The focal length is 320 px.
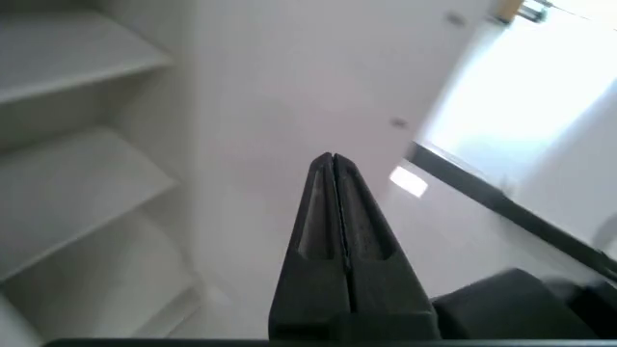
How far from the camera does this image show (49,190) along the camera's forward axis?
19.35 inches

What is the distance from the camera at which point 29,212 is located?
46.5 cm

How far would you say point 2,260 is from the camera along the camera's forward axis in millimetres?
419

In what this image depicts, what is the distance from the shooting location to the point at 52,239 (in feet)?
1.492

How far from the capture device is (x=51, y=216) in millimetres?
473

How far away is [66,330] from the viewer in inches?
21.94

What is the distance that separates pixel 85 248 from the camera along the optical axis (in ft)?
2.092
